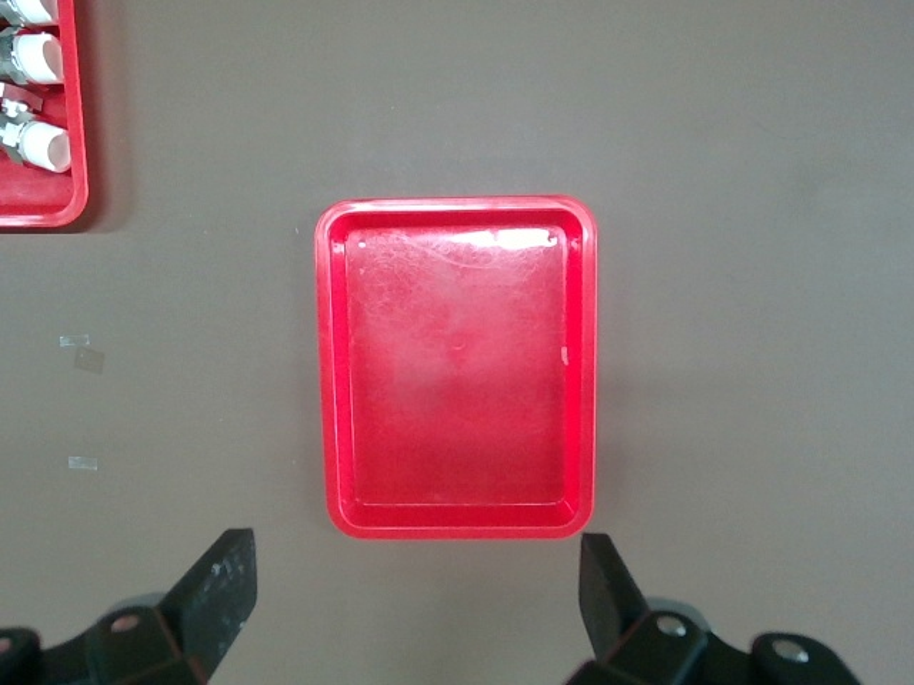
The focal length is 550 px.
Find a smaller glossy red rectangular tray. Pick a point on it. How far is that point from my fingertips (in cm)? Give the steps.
Where the fingertips would meet: at (424, 545), depth ~ 16.4 cm
Smaller glossy red rectangular tray: at (459, 300), depth ~ 55.1 cm
Forward = object depth - fingertip depth = 55.1 - 16.4 = 38.7 cm
Right of the fingertips ~ 0.9 cm
Down from the fingertips ~ -10.4 cm
Straight-line distance = sqrt(forward**2 + right**2 + down**2) = sqrt(38.7**2 + 0.9**2 + (-10.4)**2) = 40.1 cm
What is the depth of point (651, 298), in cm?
54.7
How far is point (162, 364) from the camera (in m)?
0.570
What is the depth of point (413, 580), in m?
0.588
